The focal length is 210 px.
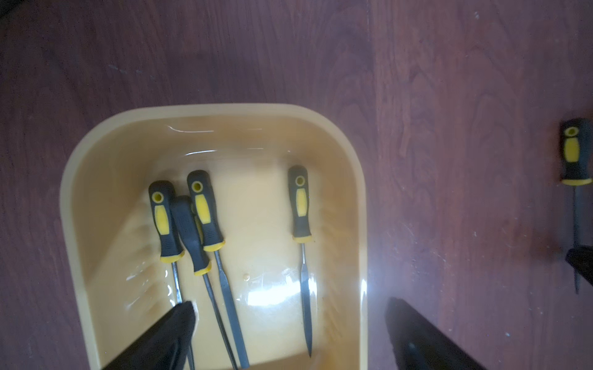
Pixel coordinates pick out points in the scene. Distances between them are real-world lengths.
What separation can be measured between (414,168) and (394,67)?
0.09 metres

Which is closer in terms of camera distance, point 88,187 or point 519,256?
point 88,187

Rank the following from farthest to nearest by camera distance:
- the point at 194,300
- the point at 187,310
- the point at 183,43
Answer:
1. the point at 194,300
2. the point at 183,43
3. the point at 187,310

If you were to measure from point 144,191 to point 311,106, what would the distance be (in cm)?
15.3

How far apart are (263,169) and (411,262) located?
0.574ft

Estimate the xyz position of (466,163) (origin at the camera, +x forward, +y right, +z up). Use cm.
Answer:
(20.8, 17.5, 2.4)

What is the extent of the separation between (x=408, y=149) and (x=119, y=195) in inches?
9.43

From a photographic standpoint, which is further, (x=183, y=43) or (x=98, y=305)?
(x=183, y=43)

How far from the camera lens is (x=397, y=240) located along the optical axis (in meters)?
0.21

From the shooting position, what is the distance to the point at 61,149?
166mm

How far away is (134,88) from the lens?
0.17 metres

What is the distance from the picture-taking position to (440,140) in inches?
7.95

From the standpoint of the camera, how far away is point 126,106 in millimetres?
168

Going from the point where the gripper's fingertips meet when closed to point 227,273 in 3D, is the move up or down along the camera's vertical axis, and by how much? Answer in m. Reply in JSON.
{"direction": "down", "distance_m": 0.022}

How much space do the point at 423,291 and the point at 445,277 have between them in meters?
0.03

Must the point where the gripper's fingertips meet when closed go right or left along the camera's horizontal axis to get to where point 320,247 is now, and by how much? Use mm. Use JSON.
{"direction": "right", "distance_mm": 26}

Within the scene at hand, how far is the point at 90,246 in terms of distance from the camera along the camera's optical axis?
116 mm

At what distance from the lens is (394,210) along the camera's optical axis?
205 millimetres

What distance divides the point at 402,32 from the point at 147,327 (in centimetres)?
31.2

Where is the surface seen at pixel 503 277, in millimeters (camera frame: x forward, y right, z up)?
(228, 234, -91)

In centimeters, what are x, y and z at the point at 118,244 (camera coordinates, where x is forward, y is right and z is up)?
(13.5, -11.4, -3.4)

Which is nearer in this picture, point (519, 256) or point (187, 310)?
point (187, 310)

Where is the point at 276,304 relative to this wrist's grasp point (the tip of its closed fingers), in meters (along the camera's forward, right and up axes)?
(0.103, -0.015, -0.053)

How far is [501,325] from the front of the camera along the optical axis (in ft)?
0.77

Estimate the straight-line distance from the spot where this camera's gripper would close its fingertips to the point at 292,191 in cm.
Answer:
9.3

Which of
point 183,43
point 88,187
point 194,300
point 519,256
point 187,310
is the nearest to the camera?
point 187,310

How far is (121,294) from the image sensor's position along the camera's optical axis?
0.440ft
